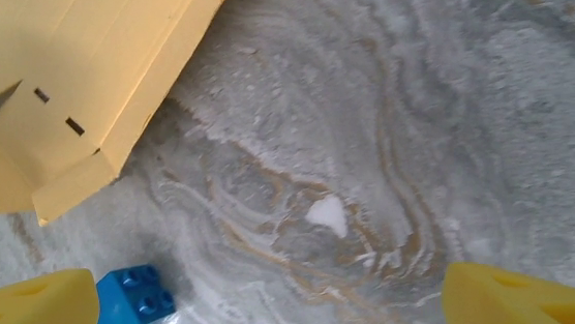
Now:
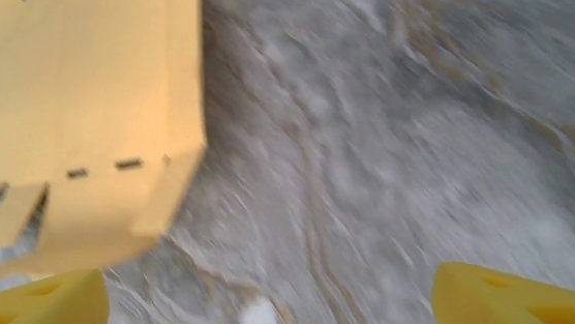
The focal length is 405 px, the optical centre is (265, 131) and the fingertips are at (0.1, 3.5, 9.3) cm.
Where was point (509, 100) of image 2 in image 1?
out of view
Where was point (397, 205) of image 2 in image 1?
[468, 112]
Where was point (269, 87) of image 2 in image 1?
[346, 3]
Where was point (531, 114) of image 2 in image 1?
out of view
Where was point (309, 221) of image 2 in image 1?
[381, 126]
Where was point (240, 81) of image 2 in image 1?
out of view
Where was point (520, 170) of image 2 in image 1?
out of view
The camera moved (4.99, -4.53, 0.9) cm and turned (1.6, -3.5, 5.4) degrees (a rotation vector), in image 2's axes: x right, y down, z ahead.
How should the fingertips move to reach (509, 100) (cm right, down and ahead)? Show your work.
Match in image 1: out of view, so can't triangulate
Depth ≈ 16.7 cm
Right of the camera = (x − centre x) × depth ÷ focal length = (509 − 265) × 16.7 ÷ 405 = 10.1 cm
Down from the camera = (y − centre y) × depth ÷ focal length = (100 − 131) × 16.7 ÷ 405 = -1.3 cm
From the fingertips = (right, down, depth) − fingertips = (10.1, -1.3, 16.7) − (0.1, 3.5, 9.3) = (10.0, -4.8, 7.4) cm
Between the fingers? no
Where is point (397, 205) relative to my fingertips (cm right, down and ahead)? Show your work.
Match in image 1: (468, 112)
Lens distortion: small
Corrected for the turn = (468, 112) rotated by (-1.6, 3.5, -5.4) degrees = (497, 102)
Parallax in y = 102 − 205 = -103 px
Pixels from centre = 102 − 131 = -29 px
Depth = (focal length × move down − pixels from centre × move ahead) ÷ parallax = (405 × (-4.53) − (-29) × 0.9) ÷ (-103) = (-1834.65 − (-26.1)) ÷ (-103) = -1808.55 ÷ (-103) = 17.6 cm
Right of the camera = (x − centre x) × depth ÷ focal length = (397 − 265) × 17.6 ÷ 405 = 5.7 cm
Down from the camera = (y − centre y) × depth ÷ focal length = (205 − 131) × 17.6 ÷ 405 = 3.2 cm
From the fingertips = (right, down, depth) − fingertips = (5.7, 3.2, 17.6) − (0.1, 3.5, 9.3) = (5.6, -0.3, 8.3) cm
Between the fingers? no
